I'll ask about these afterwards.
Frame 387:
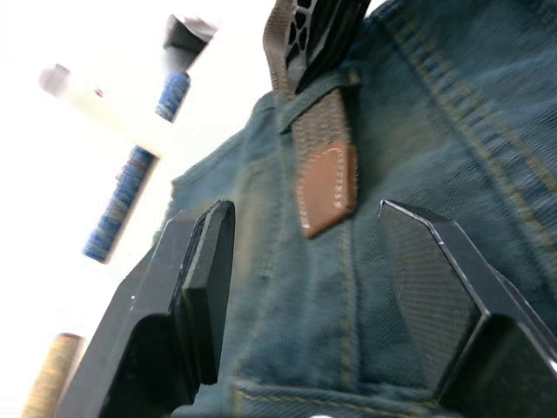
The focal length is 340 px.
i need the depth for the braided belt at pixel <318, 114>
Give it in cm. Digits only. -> 16.1
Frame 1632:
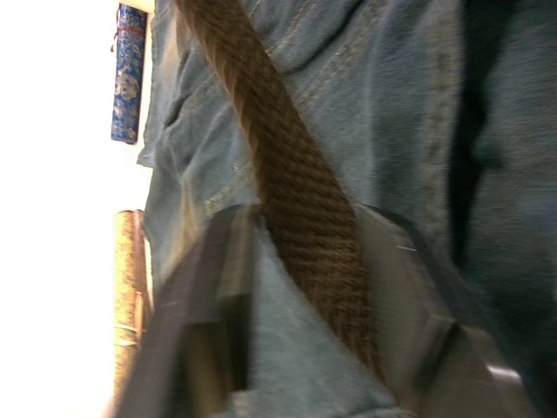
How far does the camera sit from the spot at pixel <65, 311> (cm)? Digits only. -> 49.5
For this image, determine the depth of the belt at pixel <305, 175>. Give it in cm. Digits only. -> 10.1
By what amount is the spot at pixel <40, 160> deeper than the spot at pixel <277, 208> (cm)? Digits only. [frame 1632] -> 43.7
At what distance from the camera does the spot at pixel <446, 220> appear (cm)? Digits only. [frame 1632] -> 10.3
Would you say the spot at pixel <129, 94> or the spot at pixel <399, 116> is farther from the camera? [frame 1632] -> spot at pixel <129, 94>
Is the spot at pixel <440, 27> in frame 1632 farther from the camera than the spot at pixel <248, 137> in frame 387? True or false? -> False.
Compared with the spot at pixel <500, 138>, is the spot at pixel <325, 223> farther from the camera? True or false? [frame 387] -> True.
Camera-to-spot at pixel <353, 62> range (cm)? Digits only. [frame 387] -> 17.0
